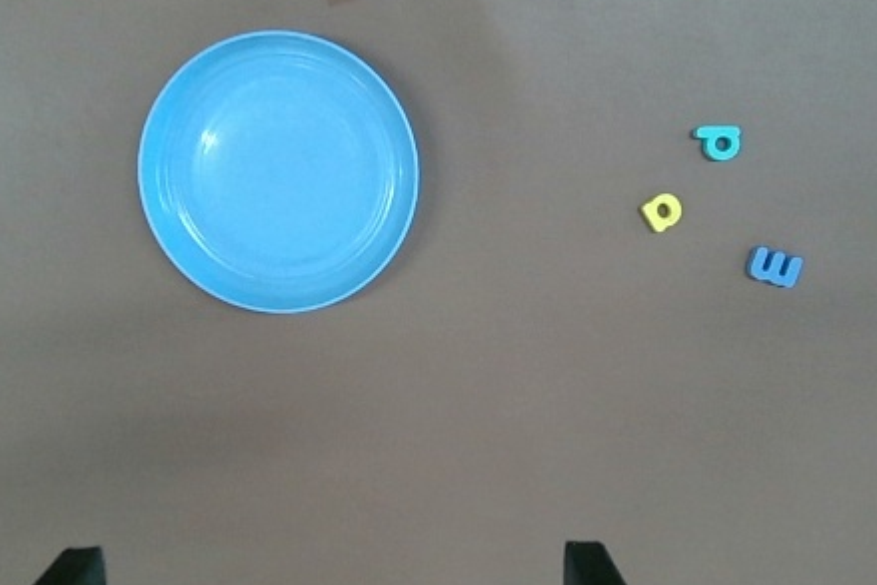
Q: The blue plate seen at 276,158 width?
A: 19.8 centimeters
